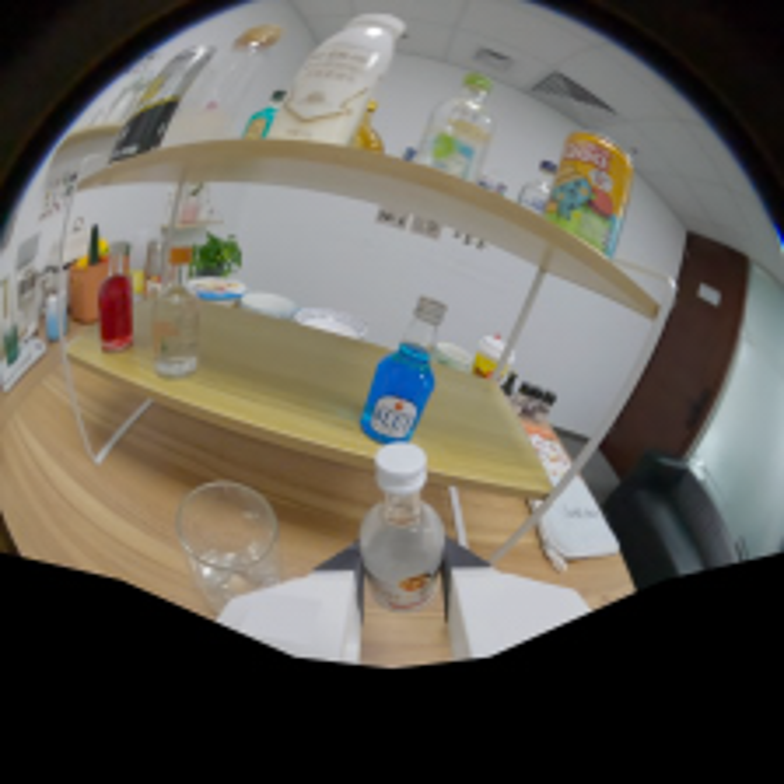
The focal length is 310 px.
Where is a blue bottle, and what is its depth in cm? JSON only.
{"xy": [404, 383], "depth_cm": 18.7}
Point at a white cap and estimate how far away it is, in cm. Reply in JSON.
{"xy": [404, 481], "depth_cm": 9.1}
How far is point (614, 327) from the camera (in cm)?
197.9
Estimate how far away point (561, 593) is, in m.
0.064
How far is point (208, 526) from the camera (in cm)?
17.0
